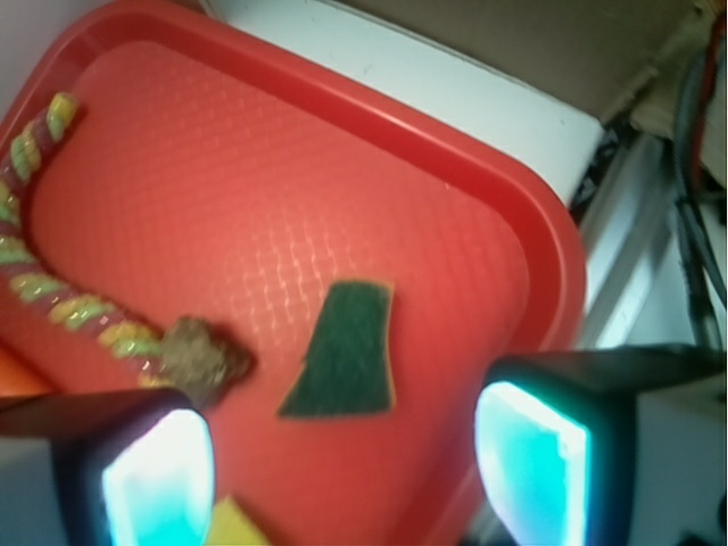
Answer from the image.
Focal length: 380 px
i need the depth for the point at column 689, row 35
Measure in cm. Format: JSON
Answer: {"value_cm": 11.2}
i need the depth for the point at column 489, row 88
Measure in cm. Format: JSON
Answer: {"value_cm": 18.2}
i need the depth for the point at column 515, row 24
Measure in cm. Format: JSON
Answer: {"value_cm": 15.2}
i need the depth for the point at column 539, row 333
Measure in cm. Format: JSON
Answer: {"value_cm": 15.0}
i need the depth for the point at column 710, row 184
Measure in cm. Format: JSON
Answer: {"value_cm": 15.1}
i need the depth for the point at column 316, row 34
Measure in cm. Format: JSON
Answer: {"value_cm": 19.4}
